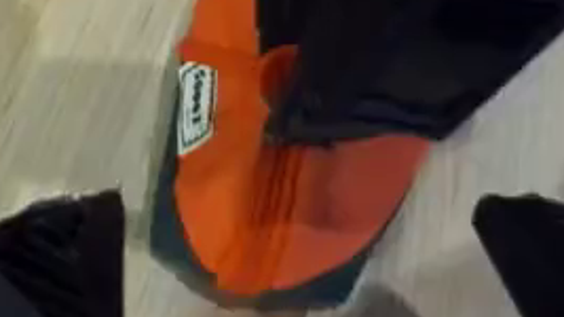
depth to the spot at column 104, row 5: 13.5 inches.
more remote of the spot at column 252, row 123 and the spot at column 406, row 110: The spot at column 252, row 123.
the spot at column 446, row 195 / the spot at column 406, row 110 distance: 6.4 inches.
the spot at column 305, row 201 vs the spot at column 87, row 17 nearer camera: The spot at column 305, row 201.
lens-to-spot at column 446, row 195 distance: 13.1 inches.
